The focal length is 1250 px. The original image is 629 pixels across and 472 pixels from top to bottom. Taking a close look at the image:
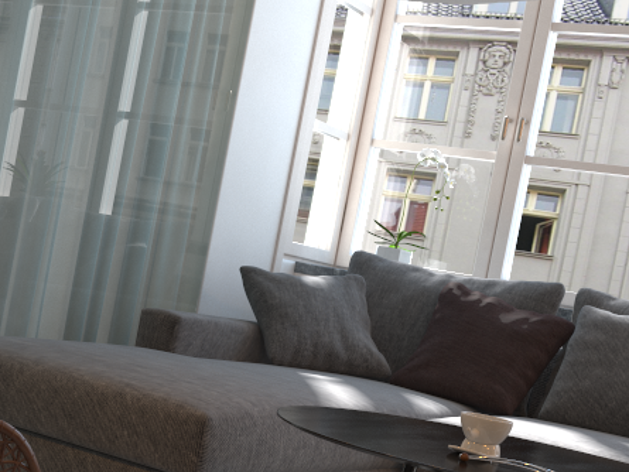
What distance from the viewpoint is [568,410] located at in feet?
12.7

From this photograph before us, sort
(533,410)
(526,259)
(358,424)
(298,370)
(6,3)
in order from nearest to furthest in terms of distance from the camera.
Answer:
1. (358,424)
2. (6,3)
3. (298,370)
4. (533,410)
5. (526,259)

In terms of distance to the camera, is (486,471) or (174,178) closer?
(486,471)

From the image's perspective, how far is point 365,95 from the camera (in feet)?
17.7

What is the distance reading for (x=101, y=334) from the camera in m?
4.09

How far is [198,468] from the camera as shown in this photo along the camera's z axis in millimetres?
2620

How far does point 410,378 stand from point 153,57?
4.43ft

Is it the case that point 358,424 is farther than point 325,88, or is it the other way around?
point 325,88

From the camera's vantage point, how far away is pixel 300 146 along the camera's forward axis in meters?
4.98

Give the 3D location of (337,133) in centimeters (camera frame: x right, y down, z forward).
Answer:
(9, -42, 527)

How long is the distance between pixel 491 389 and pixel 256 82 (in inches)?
58.3

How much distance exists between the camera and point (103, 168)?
399 centimetres

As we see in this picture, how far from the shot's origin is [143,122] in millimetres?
4133

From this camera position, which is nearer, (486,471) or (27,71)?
(486,471)

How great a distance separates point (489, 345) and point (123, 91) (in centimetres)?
144

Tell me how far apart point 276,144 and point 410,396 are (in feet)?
4.53

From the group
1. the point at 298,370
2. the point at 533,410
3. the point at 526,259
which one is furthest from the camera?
the point at 526,259

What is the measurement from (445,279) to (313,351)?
618 millimetres

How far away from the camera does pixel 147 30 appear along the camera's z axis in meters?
4.09

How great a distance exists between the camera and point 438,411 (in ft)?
12.3

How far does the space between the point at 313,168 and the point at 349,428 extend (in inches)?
2471

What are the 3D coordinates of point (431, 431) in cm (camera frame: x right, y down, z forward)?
(23, 38, 243)

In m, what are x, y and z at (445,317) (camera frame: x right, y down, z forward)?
(0.44, 0.28, 4.24)
